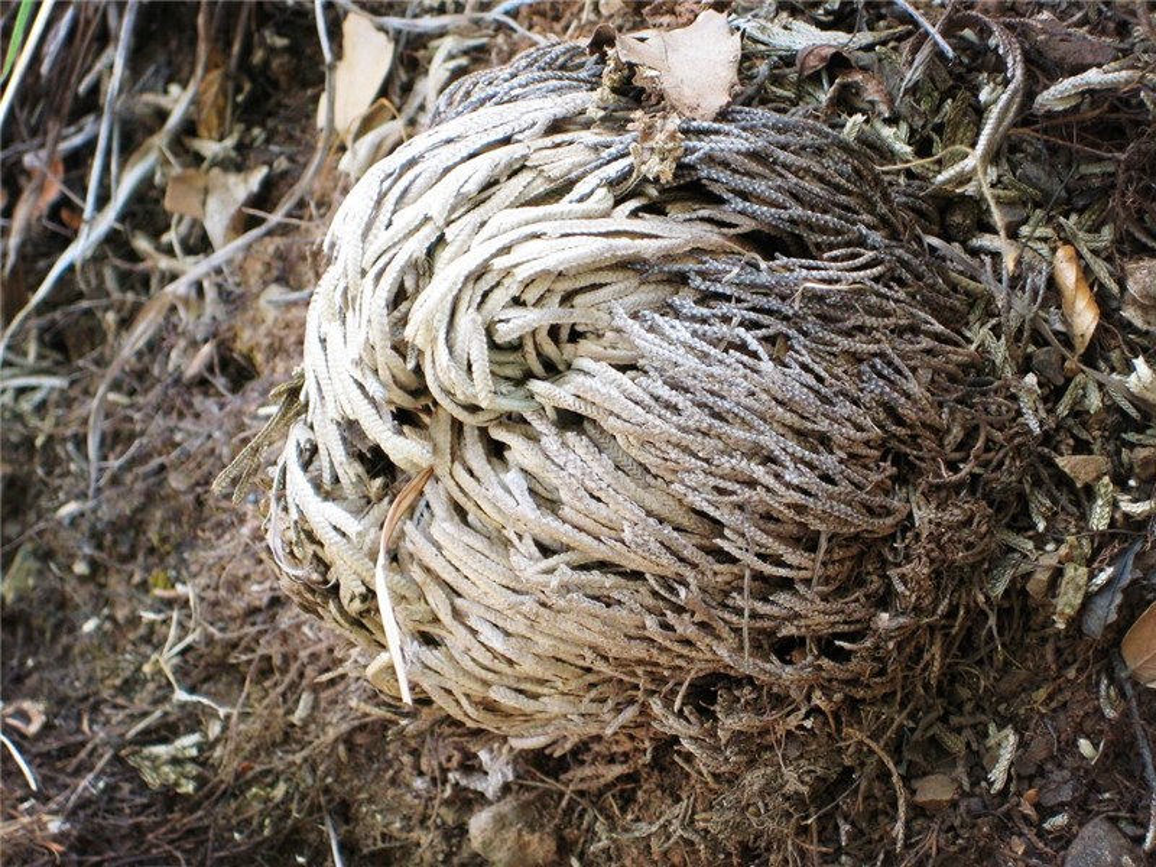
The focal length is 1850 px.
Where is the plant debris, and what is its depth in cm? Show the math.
Position in the image: (691, 64)
Endpoints: (617, 39), (737, 80)
Size in pixels = √((737 − 617)² + (80 − 39)²) = 127 px
Physical size ≈ 2.8 cm
Distance = focal length × physical size / size in pixels = 1850 × 2.8 / 127 = 40.8 cm
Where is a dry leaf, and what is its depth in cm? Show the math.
Position in the image: (357, 72)
Endpoints: (338, 133), (372, 23)
Size in pixels = √((372 − 338)² + (133 − 23)²) = 115 px
Physical size ≈ 3.3 cm
Distance = focal length × physical size / size in pixels = 1850 × 3.3 / 115 = 53.1 cm
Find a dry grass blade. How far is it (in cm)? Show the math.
Position in the image: (382, 577)
Endpoints: (402, 698), (411, 479)
Size in pixels = √((411 − 402)² + (698 − 479)²) = 219 px
Physical size ≈ 4.7 cm
Distance = focal length × physical size / size in pixels = 1850 × 4.7 / 219 = 39.7 cm
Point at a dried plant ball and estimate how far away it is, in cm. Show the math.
Position in the image: (630, 415)
Endpoints: (307, 380), (971, 455)
Size in pixels = √((971 − 307)² + (455 − 380)²) = 668 px
Physical size ≈ 14.0 cm
Distance = focal length × physical size / size in pixels = 1850 × 14.0 / 668 = 38.8 cm
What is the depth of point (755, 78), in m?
0.420
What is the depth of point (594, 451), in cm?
38.0
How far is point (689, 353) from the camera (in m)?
0.380
